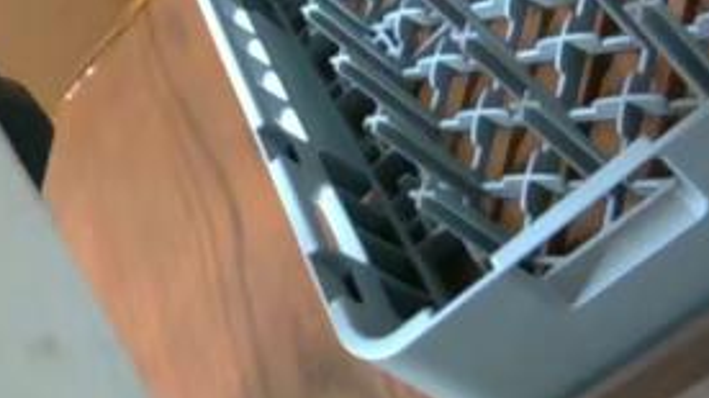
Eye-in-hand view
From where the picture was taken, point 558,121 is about 42 centimetres away.
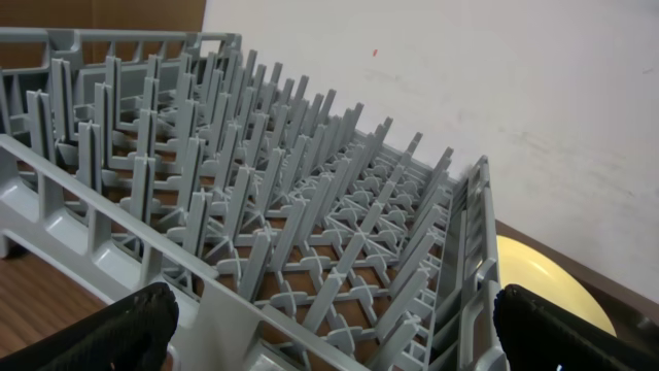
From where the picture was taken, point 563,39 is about 47 centimetres away.
